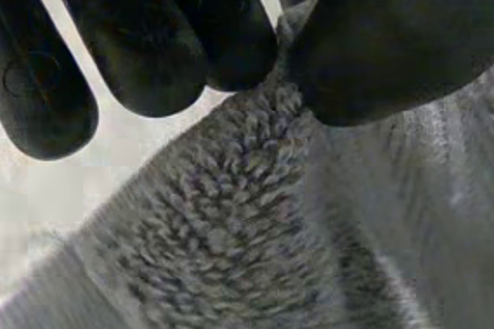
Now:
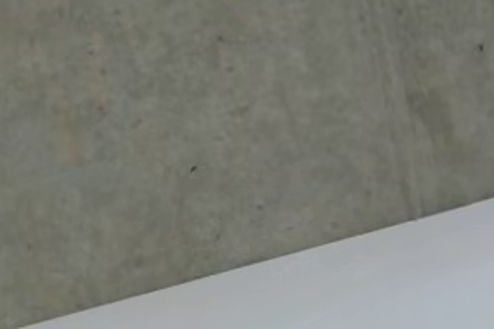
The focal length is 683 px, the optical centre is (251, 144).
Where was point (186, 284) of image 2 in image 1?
out of view
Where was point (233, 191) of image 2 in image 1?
[21, 211]
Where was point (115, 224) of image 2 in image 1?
out of view
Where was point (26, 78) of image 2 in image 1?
out of view
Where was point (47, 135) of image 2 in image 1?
out of view
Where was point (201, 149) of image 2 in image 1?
out of view
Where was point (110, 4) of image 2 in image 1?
out of view
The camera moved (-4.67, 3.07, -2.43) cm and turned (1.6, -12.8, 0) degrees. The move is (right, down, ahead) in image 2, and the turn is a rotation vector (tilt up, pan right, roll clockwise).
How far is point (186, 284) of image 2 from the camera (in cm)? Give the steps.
Match in image 1: out of view, so can't triangulate
Estimated depth ≈ 61.9 cm
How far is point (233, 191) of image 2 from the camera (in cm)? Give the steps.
Match in image 1: (21, 211)
Lens distortion: small
Without the rotation = (21, 211) rotated by (-1.6, 12.8, 0) degrees = (181, 227)
Parallax in x = 181 − 233 = -52 px
Pixels from centre = 181 − 251 = -70 px
Depth = (focal length × move right − pixels from centre × move ahead) ÷ parallax = (683 × (-4.67) − (-70) × (-2.43)) ÷ (-52) = (-3189.61 − 170.1) ÷ (-52) = -3359.71 ÷ (-52) = 64.6 cm
